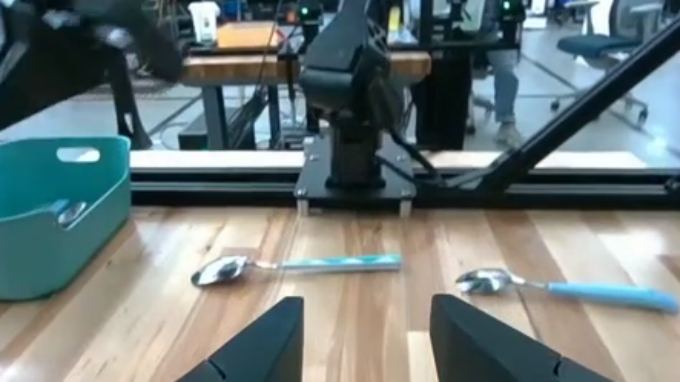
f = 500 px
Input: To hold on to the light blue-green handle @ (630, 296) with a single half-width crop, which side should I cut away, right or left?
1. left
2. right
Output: 1
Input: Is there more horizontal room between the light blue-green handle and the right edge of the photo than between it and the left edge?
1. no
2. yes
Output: 1
